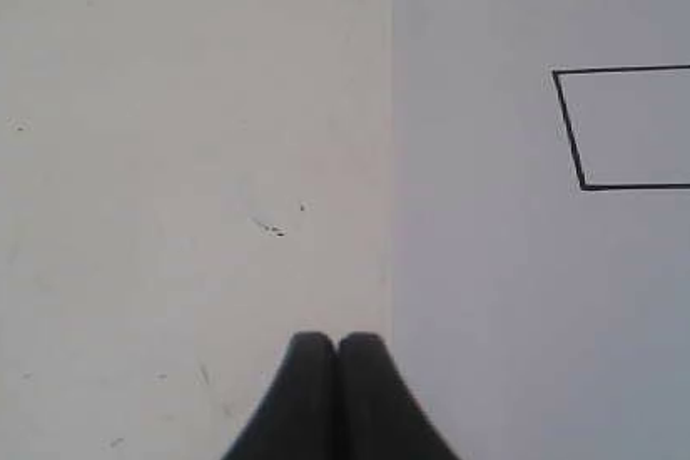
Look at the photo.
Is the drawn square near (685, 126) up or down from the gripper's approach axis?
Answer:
Down
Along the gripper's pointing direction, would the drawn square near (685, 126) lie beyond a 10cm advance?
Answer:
Yes
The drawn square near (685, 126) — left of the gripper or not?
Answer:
No
